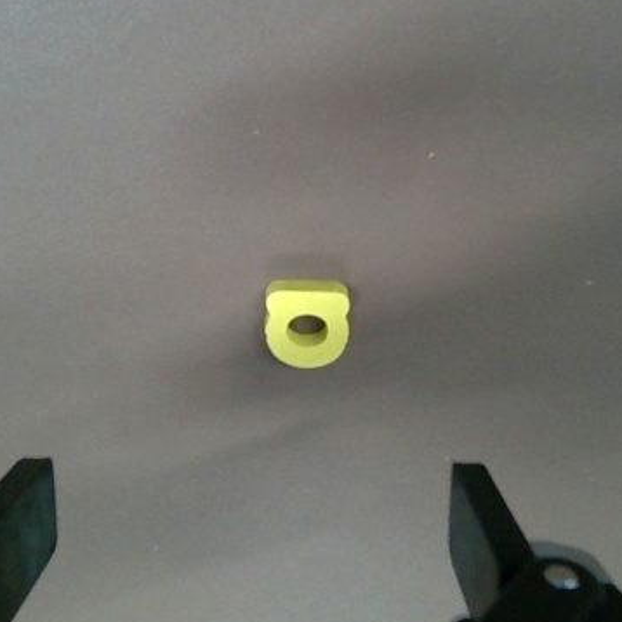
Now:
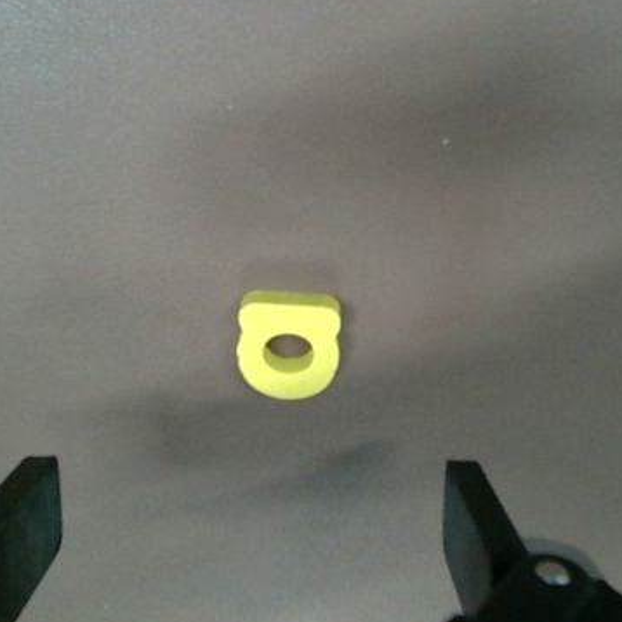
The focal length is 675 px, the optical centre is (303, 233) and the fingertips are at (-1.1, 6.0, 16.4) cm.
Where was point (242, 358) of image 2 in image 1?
[269, 336]
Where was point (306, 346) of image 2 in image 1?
[322, 324]
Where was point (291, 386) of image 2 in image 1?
[309, 357]
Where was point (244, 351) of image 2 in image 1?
[270, 331]
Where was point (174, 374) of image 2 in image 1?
[212, 350]
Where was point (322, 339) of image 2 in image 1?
[334, 318]
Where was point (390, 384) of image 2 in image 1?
[392, 351]
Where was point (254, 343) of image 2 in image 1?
[279, 323]
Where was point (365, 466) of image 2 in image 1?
[372, 419]
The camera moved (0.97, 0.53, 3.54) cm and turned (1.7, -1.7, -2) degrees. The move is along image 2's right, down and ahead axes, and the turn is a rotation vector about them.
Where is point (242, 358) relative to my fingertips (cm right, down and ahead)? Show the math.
Match in image 1: (269, 336)
Lens distortion: small
Corrected for the turn = (269, 336) rotated by (-1.7, 1.7, 2) degrees = (285, 356)
Parallax in x = 285 - 242 = 43 px
Pixels from centre = 285 - 303 = -18 px
Depth = (focal length * move right - pixels from centre * move ahead) / parallax = (675 * 0.97 - (-18) * 3.54) / 43 = (654.75 - (-63.72)) / 43 = 718.47 / 43 = 16.7 cm
Right of the camera = (x - centre x) * depth / focal length = (242 - 303) * 16.7 / 675 = -1.5 cm
Down from the camera = (y - centre y) * depth / focal length = (358 - 233) * 16.7 / 675 = 3.1 cm
From the fingertips = (right, down, depth) - fingertips = (-1.5, 3.1, 16.7) - (-1.1, 6.0, 16.4) = (-0.4, -2.9, 0.3) cm
Between the fingers? no
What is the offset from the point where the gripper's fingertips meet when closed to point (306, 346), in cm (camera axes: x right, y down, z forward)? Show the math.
Match in image 1: (322, 324)
Lens distortion: small
Corrected for the turn = (322, 324) rotated by (-1.7, 1.7, 2) degrees = (339, 346)
Parallax in x = 339 - 306 = 33 px
Pixels from centre = 339 - 303 = 36 px
Depth = (focal length * move right - pixels from centre * move ahead) / parallax = (675 * 0.97 - 36 * 3.54) / 33 = (654.75 - 127.44) / 33 = 527.31 / 33 = 16.0 cm
Right of the camera = (x - centre x) * depth / focal length = (306 - 303) * 16.0 / 675 = 0.1 cm
Down from the camera = (y - centre y) * depth / focal length = (346 - 233) * 16.0 / 675 = 2.7 cm
From the fingertips = (right, down, depth) - fingertips = (0.1, 2.7, 16.0) - (-1.1, 6.0, 16.4) = (1.2, -3.3, -0.4) cm
Between the fingers? no
